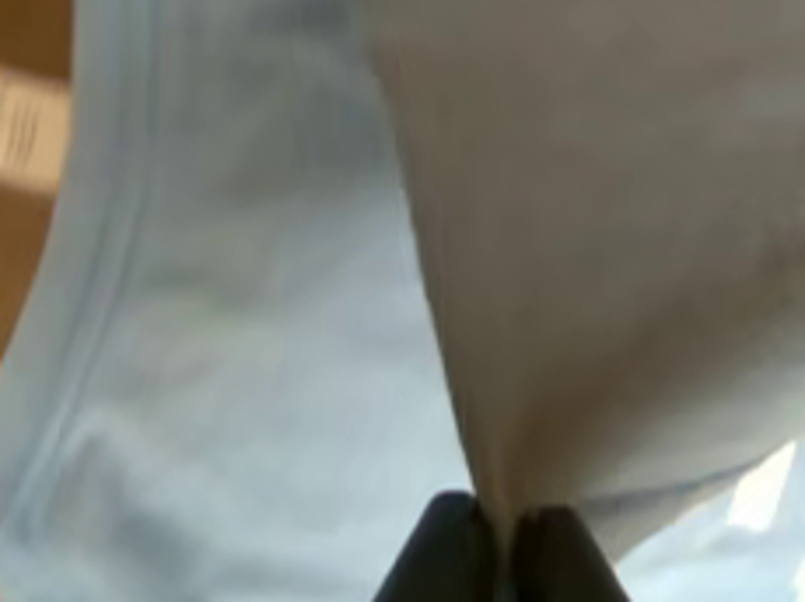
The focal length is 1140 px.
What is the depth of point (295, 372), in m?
0.305
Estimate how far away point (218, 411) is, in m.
0.308
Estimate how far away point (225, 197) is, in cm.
28.9
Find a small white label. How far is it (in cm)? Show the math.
Position in the image: (22, 127)
Opposite edges: (10, 183), (31, 80)
Size in pixels = √((31 - 10)² + (183 - 80)²) = 105 px
Physical size ≈ 2.7 cm
Depth = focal length · physical size / size in pixels = 1140 · 2.7 / 105 = 29.3 cm
